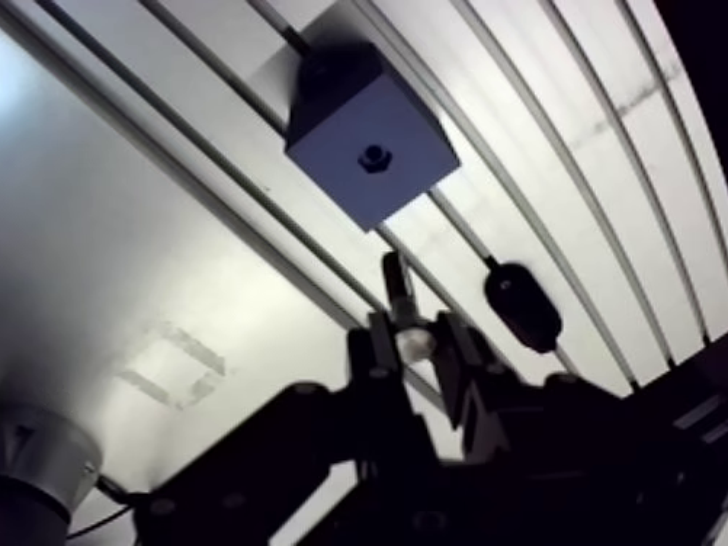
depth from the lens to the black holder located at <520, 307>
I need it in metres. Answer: 0.462 metres
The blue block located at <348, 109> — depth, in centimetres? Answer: 30.0 centimetres
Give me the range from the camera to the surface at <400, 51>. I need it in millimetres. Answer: 354 millimetres
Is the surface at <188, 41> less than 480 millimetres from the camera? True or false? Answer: true
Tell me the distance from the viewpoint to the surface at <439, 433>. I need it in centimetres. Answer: 57.9 centimetres
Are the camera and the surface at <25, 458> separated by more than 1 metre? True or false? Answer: false
